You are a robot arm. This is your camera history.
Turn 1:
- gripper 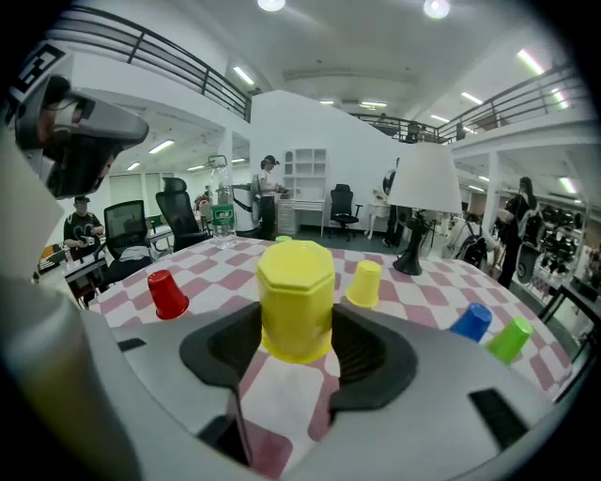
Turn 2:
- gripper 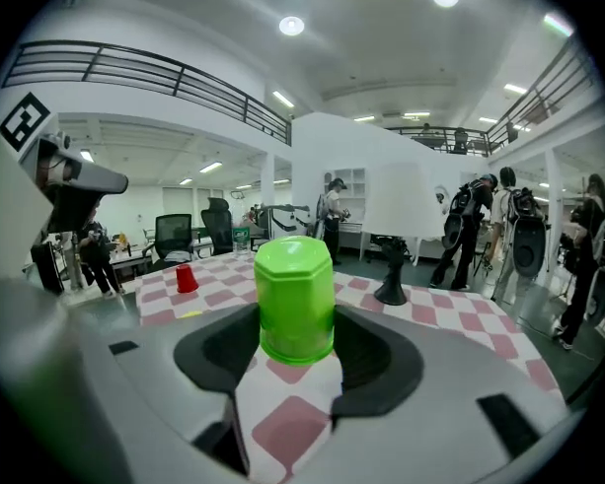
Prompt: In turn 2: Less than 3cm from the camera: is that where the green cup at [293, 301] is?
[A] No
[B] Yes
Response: A

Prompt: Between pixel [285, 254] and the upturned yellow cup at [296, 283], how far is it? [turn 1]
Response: 1.8cm

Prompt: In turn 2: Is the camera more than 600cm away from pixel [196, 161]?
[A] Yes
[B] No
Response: B

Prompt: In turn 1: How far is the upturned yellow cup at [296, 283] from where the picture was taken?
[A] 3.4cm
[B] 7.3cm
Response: B

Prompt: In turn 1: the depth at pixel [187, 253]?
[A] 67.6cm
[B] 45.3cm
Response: B

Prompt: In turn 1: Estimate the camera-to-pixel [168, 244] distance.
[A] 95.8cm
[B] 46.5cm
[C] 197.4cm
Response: C

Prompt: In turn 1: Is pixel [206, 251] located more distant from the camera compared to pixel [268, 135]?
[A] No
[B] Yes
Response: A

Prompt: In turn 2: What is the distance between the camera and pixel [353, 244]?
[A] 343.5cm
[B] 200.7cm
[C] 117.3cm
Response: A

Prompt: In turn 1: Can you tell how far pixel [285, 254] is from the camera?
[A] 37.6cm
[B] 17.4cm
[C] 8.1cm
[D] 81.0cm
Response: C

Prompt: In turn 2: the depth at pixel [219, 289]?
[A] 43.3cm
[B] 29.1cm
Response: A

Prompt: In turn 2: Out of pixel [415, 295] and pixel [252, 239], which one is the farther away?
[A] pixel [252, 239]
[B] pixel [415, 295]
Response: A

